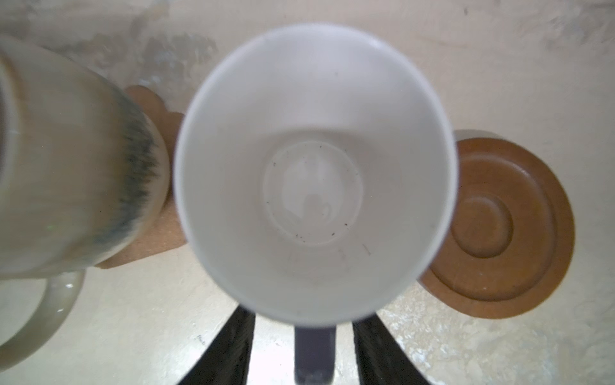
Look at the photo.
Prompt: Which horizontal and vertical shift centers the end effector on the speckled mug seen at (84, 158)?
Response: 84 millimetres left, 60 millimetres up

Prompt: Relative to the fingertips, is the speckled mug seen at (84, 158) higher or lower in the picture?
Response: higher

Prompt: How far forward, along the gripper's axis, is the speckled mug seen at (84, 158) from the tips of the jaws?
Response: 20 millimetres

